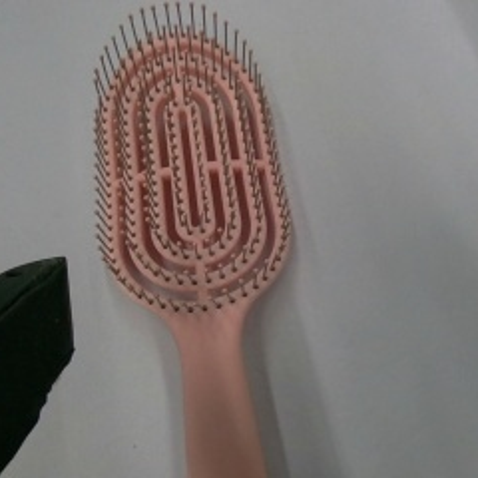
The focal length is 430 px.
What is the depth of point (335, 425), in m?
0.153
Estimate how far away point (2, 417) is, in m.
0.066
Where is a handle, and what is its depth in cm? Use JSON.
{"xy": [220, 423], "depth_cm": 13.2}
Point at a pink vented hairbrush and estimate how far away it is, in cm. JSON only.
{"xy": [194, 228], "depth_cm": 15.8}
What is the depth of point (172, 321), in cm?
14.3
